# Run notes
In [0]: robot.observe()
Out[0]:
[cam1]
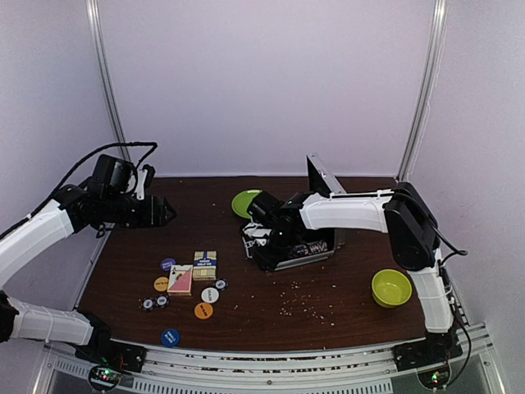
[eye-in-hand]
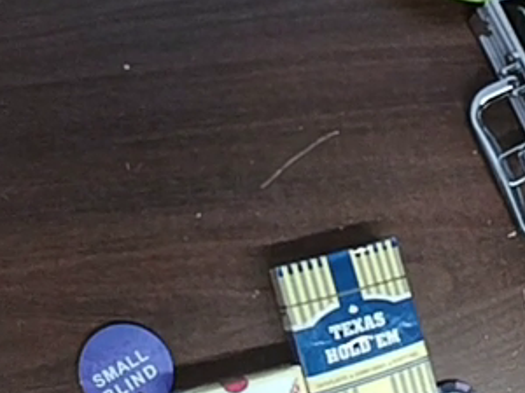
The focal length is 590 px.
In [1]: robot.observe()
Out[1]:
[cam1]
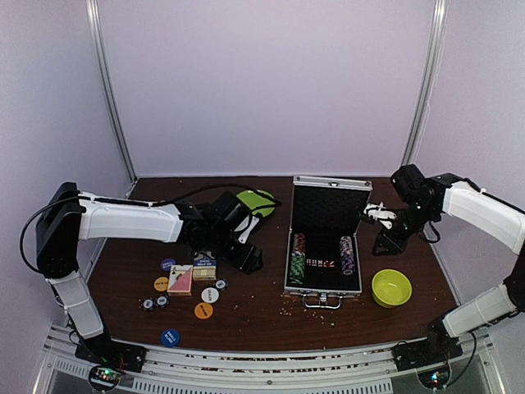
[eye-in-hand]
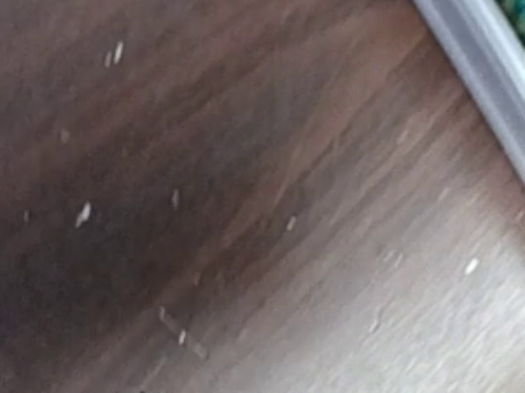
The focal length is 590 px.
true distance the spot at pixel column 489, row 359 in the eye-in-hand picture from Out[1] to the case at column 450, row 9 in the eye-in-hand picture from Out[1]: 4.3 inches
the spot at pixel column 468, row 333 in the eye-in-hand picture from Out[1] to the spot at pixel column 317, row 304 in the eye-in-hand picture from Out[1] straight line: 1.9 inches
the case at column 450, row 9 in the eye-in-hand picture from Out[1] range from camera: 6.0 inches
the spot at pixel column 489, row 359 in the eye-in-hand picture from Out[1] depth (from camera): 6.9 inches
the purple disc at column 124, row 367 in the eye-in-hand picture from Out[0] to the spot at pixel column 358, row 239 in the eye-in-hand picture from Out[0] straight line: 5.5 inches
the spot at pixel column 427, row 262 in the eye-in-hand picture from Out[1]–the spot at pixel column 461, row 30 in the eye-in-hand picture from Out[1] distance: 2.7 inches
